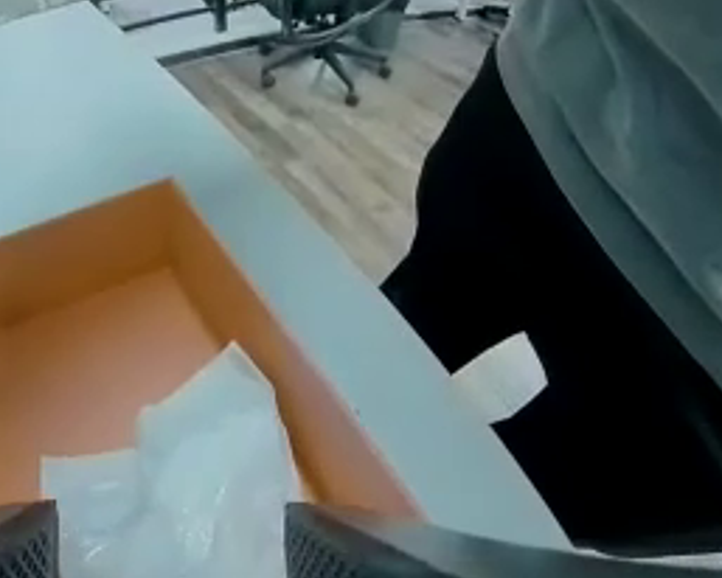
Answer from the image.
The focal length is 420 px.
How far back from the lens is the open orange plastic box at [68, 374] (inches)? 5.6 inches
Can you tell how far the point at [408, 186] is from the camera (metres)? 1.597 metres
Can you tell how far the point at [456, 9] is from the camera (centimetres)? 304.5 centimetres
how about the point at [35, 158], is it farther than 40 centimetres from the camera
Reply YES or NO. NO
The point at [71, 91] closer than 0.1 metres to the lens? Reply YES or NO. NO
